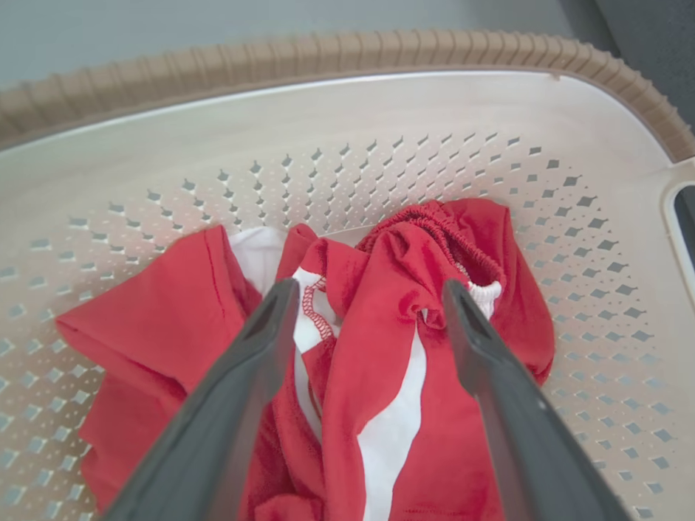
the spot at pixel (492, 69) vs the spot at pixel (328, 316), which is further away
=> spot at pixel (328, 316)
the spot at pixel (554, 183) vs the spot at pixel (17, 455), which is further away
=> spot at pixel (554, 183)
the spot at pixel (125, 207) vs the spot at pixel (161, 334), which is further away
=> spot at pixel (161, 334)
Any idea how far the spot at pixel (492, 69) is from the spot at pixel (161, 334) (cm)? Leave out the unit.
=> 17.1
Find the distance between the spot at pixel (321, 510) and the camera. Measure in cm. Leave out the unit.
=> 14.4
